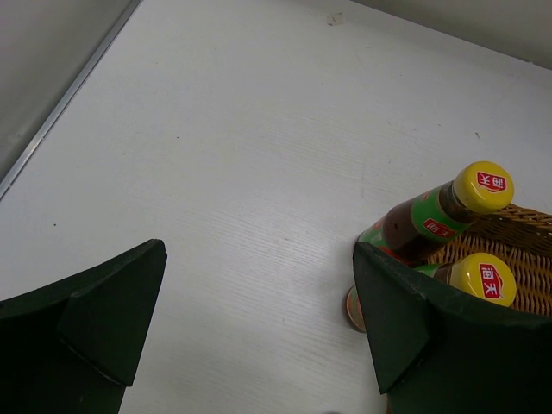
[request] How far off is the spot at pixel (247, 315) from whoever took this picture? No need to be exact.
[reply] The depth is 0.35 m.
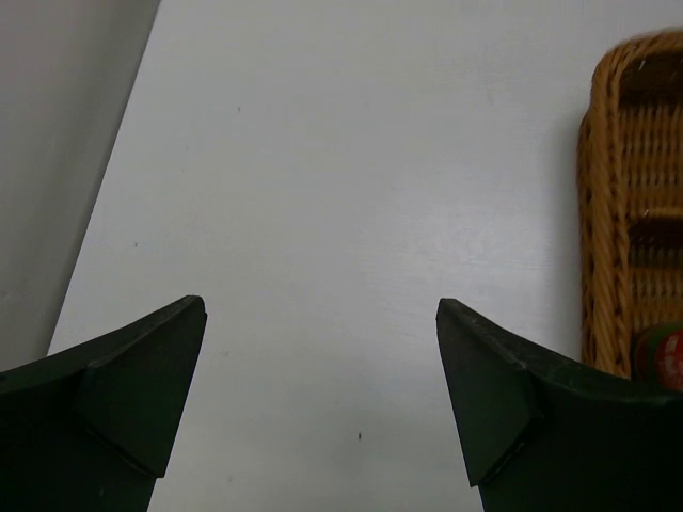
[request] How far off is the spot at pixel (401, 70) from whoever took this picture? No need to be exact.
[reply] The depth is 0.37 m.
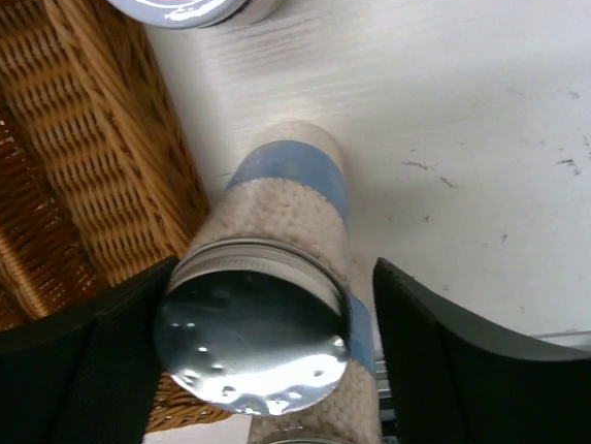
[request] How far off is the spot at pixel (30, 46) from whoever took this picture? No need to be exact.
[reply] The depth is 0.22 m.
